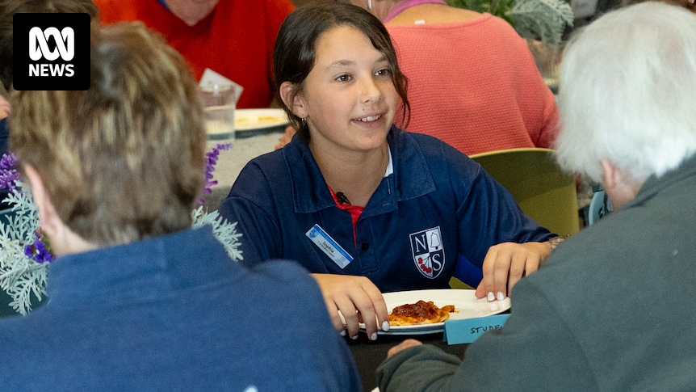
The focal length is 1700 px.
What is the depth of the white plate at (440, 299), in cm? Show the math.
Opposite edges: (387, 312), (510, 306)
Physical size: about 15.7 cm
Apparent size = sqrt((510 - 387)^2 + (312 - 306)^2) = 123 px
Depth = focal length * physical size / apparent size = 1700 * 15.7 / 123 = 217.0 cm
